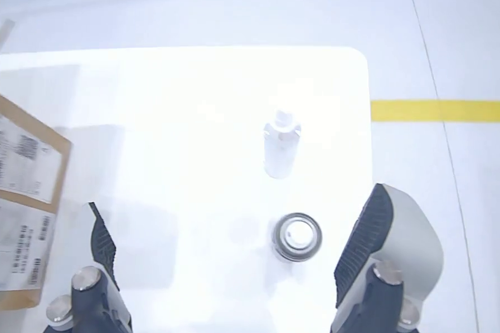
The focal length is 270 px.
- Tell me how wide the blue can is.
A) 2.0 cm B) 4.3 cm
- B
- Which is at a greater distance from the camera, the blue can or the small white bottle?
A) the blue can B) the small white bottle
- B
